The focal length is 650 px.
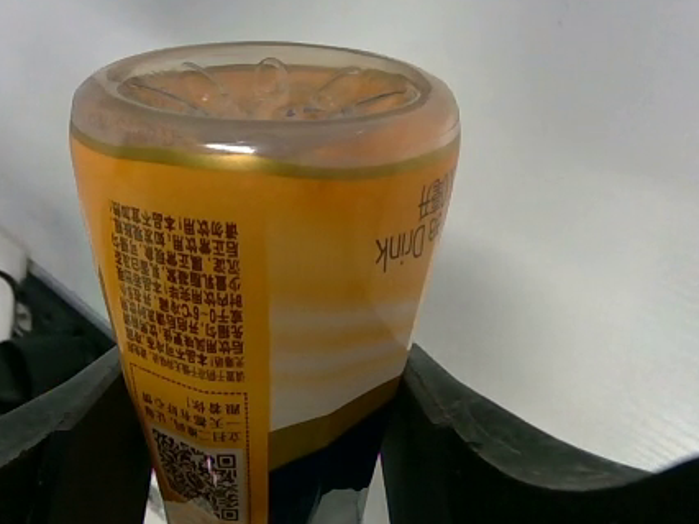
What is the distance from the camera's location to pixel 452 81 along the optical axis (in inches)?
12.62

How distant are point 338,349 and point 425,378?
19mm

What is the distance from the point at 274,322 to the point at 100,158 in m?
0.032

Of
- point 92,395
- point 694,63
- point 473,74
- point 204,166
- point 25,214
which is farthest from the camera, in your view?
point 25,214

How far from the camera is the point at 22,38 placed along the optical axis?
0.528m

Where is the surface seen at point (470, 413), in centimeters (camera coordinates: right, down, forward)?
(1.7, 2.2, 9.5)

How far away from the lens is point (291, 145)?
3.09 inches

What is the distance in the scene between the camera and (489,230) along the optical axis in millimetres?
316

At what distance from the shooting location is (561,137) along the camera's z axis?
295 mm

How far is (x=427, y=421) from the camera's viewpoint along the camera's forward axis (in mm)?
96

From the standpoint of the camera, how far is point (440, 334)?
334 millimetres

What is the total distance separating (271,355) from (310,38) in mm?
306

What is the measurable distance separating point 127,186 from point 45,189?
50.1 centimetres

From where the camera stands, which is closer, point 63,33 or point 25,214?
point 63,33

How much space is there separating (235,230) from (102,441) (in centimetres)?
4.5

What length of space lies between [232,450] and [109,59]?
0.435 metres

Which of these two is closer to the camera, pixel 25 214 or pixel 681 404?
pixel 681 404

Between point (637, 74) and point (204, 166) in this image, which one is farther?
point (637, 74)

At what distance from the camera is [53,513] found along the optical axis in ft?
0.258

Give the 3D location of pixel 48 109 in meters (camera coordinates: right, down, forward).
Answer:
(-0.248, -0.126, 0.513)

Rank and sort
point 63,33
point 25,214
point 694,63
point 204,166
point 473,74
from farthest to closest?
point 25,214, point 63,33, point 473,74, point 694,63, point 204,166

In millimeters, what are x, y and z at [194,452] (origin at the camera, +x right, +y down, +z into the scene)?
(-26, 31, 105)

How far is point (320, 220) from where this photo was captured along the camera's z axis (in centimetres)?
8.3
